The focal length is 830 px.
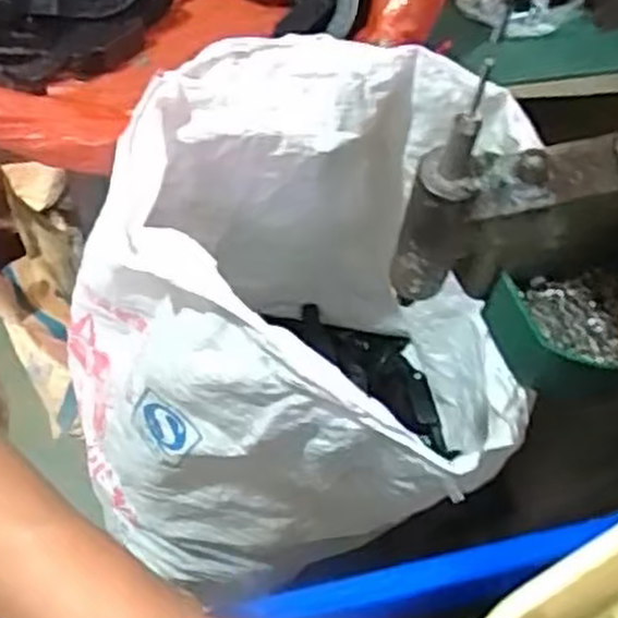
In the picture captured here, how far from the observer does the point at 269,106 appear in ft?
2.098

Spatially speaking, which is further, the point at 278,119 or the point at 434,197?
the point at 278,119

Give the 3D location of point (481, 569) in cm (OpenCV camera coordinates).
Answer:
(8.3, 12.6, 39.8)

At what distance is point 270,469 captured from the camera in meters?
0.637

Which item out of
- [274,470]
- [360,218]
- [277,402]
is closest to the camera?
[277,402]

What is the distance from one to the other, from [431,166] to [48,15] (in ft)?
1.344

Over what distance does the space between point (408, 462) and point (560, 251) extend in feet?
0.540

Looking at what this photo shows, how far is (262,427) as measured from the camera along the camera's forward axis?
1.836ft

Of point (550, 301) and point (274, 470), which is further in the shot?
point (274, 470)

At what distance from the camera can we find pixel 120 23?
726 mm

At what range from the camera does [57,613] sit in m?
0.244

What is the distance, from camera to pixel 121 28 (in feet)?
2.386

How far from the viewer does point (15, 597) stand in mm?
250

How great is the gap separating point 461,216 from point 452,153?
41mm

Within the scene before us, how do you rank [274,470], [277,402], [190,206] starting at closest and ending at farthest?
[277,402] → [274,470] → [190,206]

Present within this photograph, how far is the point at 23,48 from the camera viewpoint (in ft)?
2.324

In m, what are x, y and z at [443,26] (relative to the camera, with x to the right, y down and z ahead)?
(0.112, -0.236, 0.720)

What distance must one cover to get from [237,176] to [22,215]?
0.613m

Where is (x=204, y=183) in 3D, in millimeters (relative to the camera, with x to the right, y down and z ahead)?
(-86, -103, 687)

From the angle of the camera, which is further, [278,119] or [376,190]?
[376,190]

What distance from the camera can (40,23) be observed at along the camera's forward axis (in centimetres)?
70.6

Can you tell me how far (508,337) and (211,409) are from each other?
0.683 feet

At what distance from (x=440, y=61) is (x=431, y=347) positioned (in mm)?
323
